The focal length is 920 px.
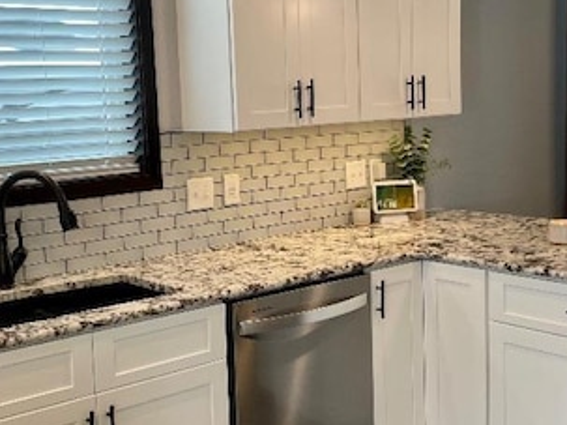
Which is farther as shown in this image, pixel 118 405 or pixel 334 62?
pixel 334 62

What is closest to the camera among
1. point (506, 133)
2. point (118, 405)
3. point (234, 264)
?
point (118, 405)

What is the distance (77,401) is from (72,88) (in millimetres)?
1158

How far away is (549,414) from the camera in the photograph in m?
3.09

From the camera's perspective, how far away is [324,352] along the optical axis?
310cm

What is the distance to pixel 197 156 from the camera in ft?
11.4

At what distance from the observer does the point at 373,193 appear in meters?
3.94

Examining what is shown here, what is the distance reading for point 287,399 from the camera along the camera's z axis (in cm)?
301

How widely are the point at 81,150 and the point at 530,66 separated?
2.52 metres

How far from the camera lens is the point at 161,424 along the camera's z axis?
107 inches

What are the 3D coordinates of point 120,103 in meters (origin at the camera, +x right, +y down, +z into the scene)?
(-0.59, -0.39, 3.30)

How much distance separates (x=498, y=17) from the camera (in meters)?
4.51

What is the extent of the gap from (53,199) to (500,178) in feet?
7.92

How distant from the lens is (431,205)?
4314 mm

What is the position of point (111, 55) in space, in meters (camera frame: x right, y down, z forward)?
(-0.61, -0.56, 3.25)

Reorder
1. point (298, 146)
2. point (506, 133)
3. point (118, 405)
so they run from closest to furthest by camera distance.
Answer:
point (118, 405), point (298, 146), point (506, 133)

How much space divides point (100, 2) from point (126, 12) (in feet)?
0.34

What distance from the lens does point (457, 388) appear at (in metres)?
3.39

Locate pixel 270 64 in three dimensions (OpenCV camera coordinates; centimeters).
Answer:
(-5, -52, 326)

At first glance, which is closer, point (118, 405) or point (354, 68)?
point (118, 405)

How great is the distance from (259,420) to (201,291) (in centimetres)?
48

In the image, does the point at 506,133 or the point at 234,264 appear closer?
the point at 234,264

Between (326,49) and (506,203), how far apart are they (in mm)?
1660
